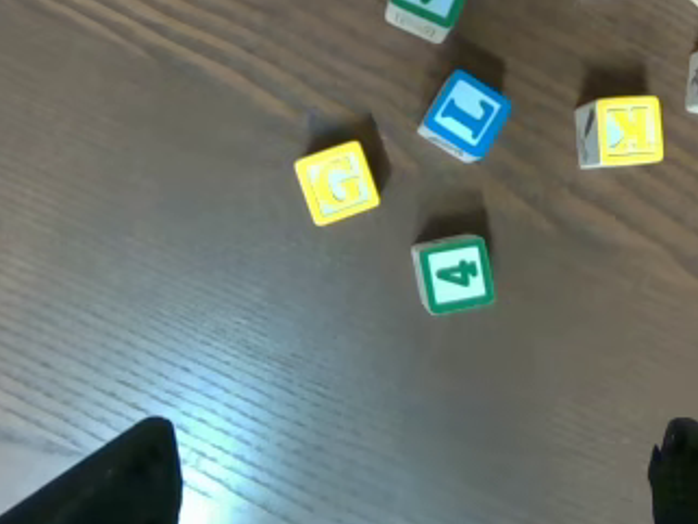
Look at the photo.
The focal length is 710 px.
The position of the blue cube @ (466, 114), relative to the green cube @ (453, 270) in the camera's left/right, up/down and forward/back directions, is 0.6 cm right, 6.9 cm up and 0.0 cm back.
In image terms, the vertical direction the green cube @ (453, 270) must move to reach the yellow cube @ (335, 185) is up.
Left/right direction to push the green cube @ (453, 270) to the yellow cube @ (335, 185): left.
